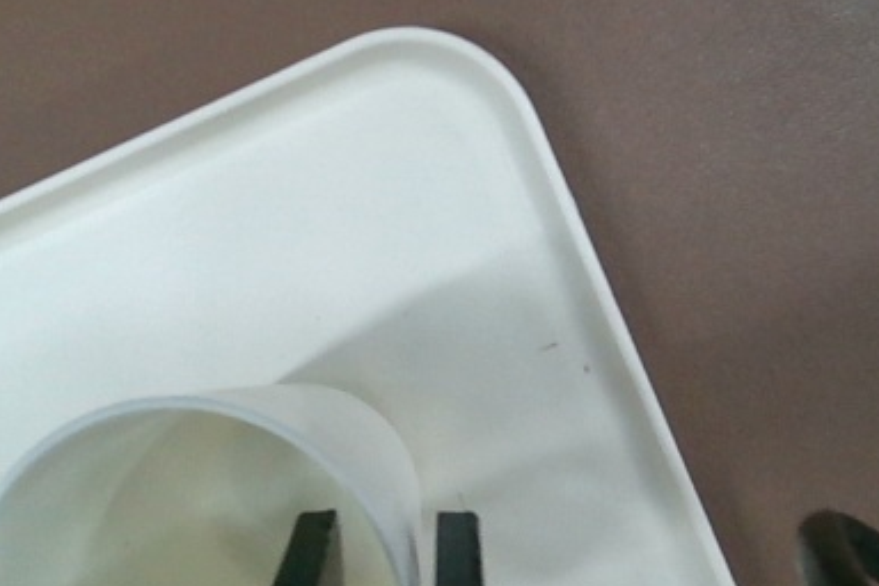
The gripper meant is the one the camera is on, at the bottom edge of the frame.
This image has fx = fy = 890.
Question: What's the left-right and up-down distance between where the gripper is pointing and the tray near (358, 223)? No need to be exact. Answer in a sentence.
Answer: The end effector points straight at the tray after shifting 0.01 m left and 0.06 m up.

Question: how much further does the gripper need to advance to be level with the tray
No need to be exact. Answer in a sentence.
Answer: Projected onto the approach axis, the distance from the fingertips to the tray comes to 0.06 m.

